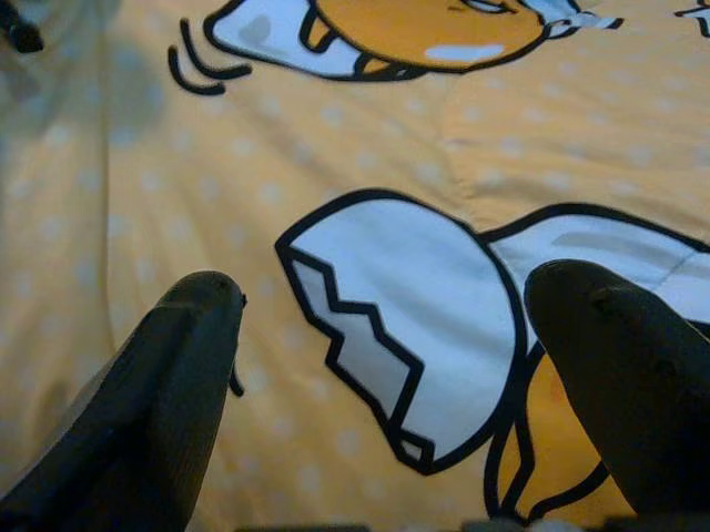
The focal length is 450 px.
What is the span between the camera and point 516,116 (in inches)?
10.80

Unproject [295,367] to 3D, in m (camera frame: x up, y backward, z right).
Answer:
(-0.049, -0.209, -0.028)

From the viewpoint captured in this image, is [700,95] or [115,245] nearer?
[115,245]

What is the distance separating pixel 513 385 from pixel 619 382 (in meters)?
0.13

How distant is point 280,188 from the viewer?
0.797ft

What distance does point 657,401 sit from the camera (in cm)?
6.6

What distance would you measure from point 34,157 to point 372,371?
218 mm

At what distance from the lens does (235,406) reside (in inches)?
8.21

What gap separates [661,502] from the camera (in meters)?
0.07

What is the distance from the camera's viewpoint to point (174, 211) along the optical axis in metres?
0.24

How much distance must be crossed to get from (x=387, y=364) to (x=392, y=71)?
18.8 centimetres

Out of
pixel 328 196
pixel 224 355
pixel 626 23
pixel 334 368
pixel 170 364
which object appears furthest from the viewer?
pixel 626 23

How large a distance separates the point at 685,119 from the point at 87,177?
0.35 metres

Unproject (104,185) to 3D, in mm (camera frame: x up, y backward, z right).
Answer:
(42, -245, -137)

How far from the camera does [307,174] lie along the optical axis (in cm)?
24.7

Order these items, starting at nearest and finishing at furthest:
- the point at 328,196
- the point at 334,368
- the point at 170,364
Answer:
1. the point at 170,364
2. the point at 334,368
3. the point at 328,196

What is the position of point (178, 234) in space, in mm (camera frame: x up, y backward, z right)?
(15, -232, -92)

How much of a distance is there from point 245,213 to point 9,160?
0.445 ft

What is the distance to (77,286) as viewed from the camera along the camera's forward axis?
0.737 ft

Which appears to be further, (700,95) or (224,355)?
(700,95)

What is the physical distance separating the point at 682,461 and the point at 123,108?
0.29 meters

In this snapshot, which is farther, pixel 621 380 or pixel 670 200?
pixel 670 200

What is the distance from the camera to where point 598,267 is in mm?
88
